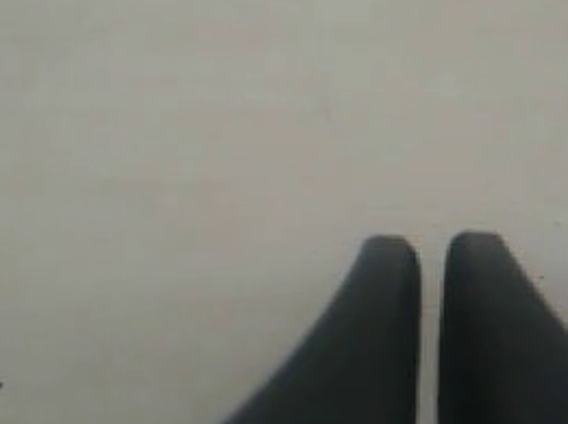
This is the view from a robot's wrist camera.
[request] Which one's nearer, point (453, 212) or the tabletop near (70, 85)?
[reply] point (453, 212)
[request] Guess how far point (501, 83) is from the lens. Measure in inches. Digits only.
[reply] 19.3
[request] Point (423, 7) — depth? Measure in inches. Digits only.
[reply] 21.4
